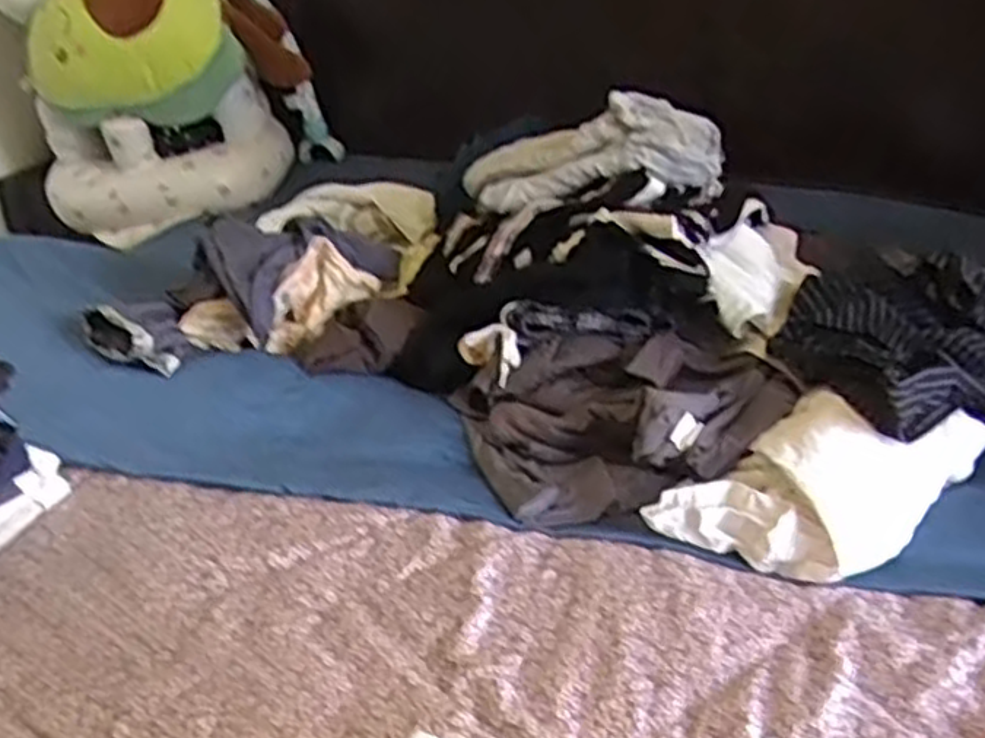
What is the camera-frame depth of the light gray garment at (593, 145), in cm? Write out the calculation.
Edges: (463, 175), (724, 152)
Real size across the line of sight ≈ 30.7 cm
Size in pixels = sqrt((724 - 463)^2 + (175 - 152)^2) = 262 px
Focal length ≈ 920 px
Distance from the camera = focal length * real size / size in pixels = 920 * 30.7 / 262 = 107.8 cm
